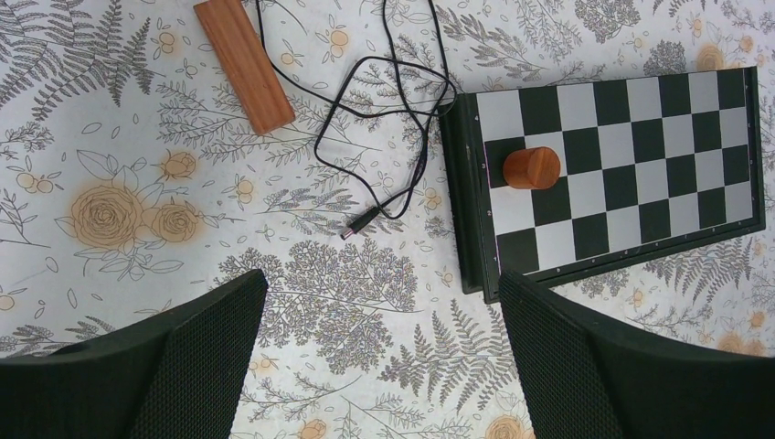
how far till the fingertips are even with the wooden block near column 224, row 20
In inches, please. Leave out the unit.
7.3

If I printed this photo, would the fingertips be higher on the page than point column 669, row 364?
yes

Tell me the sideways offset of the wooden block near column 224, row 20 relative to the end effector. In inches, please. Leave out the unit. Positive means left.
4.2

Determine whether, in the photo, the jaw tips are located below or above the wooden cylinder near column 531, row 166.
below

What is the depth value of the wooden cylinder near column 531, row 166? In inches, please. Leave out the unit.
10.6

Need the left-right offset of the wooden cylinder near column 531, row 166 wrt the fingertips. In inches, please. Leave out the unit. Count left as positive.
-3.9

